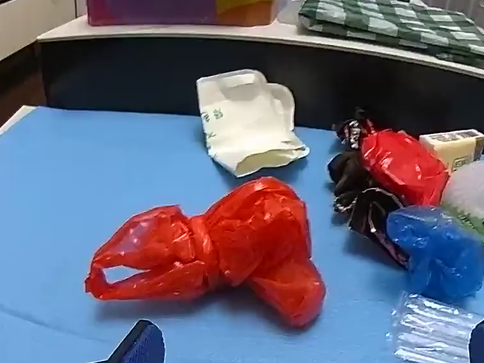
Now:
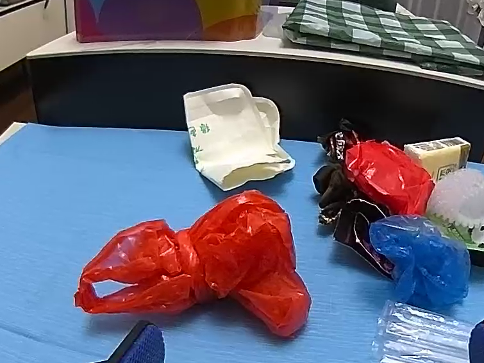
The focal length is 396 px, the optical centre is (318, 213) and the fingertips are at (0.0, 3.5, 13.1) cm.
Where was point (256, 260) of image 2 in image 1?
[272, 247]
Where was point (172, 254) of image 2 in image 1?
[186, 240]
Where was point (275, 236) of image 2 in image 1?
[292, 224]
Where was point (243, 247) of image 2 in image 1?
[259, 234]
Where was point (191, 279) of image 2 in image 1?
[204, 266]
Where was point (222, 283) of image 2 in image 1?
[237, 271]
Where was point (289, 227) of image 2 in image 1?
[306, 215]
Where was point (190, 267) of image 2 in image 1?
[204, 254]
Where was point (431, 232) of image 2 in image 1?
[449, 223]
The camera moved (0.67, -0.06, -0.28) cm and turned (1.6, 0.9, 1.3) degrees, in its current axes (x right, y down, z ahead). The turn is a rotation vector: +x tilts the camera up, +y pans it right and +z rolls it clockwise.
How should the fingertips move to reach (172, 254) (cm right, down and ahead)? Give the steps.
In image 1: (186, 240)
Lens distortion: small
Corrected for the turn = (186, 240) rotated by (-1.6, -0.9, -1.3) degrees = (180, 254)
Shift in x = 180 - 172 = 8 px, too small to triangulate
Depth by eye: about 22.3 cm
Right of the camera: about -8.6 cm
Down from the camera: about 2.5 cm
From the fingertips = (right, down, depth) - fingertips = (-8.6, 2.5, 22.3) - (0.0, 3.5, 13.1) = (-8.6, -1.0, 9.2) cm
Is that point where the fingertips would close? no
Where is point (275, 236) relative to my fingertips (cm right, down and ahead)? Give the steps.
In image 1: (292, 224)
Lens distortion: too large to triangulate
Depth by eye: about 21.5 cm
Right of the camera = (x - centre x) * depth / focal length = (275 - 318) * 21.5 / 396 = -2.3 cm
Down from the camera = (y - centre y) * depth / focal length = (236 - 213) * 21.5 / 396 = 1.2 cm
From the fingertips = (right, down, depth) - fingertips = (-2.3, 1.2, 21.5) - (0.0, 3.5, 13.1) = (-2.3, -2.3, 8.4) cm
Is that point where the fingertips would close? no
